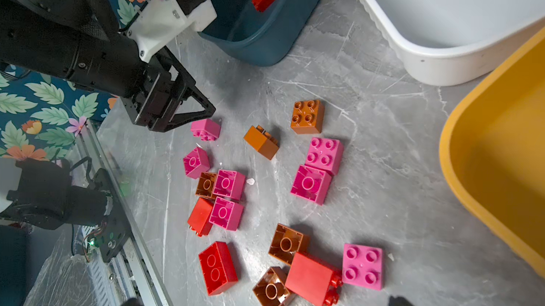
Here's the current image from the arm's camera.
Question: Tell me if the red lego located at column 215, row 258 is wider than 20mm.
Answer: Yes.

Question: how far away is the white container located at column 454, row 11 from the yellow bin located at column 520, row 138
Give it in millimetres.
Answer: 136

